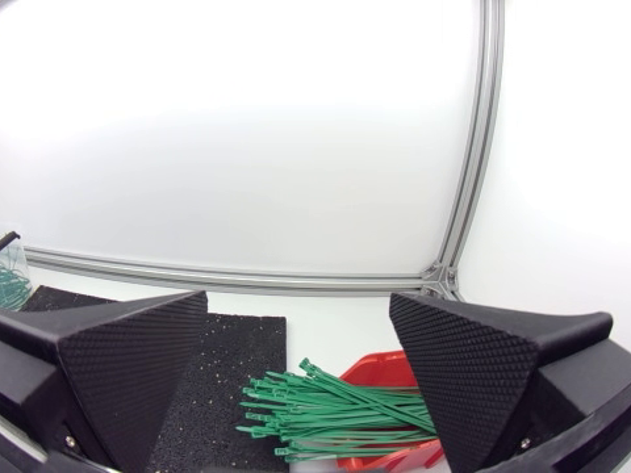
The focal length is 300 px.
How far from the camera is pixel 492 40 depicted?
41.3cm

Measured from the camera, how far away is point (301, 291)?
636mm

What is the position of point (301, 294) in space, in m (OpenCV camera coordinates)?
(-0.029, 0.126, 0.636)

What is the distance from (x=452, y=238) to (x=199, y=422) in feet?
1.970

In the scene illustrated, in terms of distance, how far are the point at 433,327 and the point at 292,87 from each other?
1.658 feet

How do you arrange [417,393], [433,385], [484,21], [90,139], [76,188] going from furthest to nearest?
[76,188], [90,139], [484,21], [417,393], [433,385]

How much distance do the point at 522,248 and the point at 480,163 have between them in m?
0.202

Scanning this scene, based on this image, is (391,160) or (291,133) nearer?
(291,133)

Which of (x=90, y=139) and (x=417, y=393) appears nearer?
(x=417, y=393)

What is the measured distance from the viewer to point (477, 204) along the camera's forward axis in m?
0.570

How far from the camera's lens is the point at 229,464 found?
28.5 centimetres

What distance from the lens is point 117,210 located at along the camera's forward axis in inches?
21.86

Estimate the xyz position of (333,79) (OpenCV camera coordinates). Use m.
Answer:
(0.034, -0.281, 0.484)

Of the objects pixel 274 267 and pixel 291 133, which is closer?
pixel 291 133

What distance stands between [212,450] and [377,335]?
0.365 metres

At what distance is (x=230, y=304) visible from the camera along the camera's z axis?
58.8cm

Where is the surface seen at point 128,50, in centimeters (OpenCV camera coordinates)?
(-35.5, -35.3, 40.4)

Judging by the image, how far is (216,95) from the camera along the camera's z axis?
1.559ft

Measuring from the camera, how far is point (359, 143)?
544 millimetres

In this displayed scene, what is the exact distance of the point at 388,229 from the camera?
24.99 inches

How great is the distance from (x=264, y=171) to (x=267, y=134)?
0.233ft

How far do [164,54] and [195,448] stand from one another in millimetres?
639

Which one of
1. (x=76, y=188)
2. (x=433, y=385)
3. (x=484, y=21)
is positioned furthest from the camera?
(x=76, y=188)
